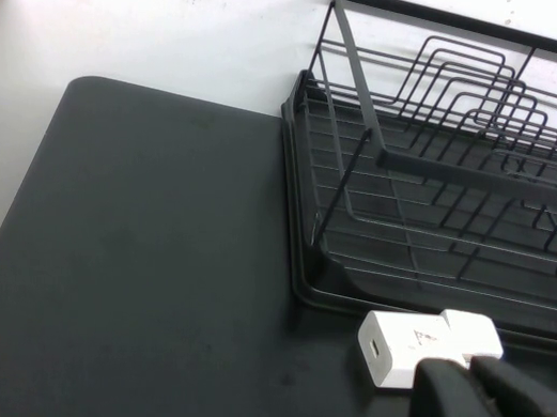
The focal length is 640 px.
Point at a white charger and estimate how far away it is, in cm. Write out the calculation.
Position in the image: (407, 345)
Edge pixels: (361, 351), (502, 347)
Apparent size = sqrt((502 - 361)**2 + (351 - 347)**2) = 141 px
Physical size ~ 9.7 cm
Depth = focal length * physical size / apparent size = 640 * 9.7 / 141 = 44.0 cm
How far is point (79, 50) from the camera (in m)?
0.731
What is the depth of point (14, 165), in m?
0.831
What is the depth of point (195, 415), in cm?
38.7
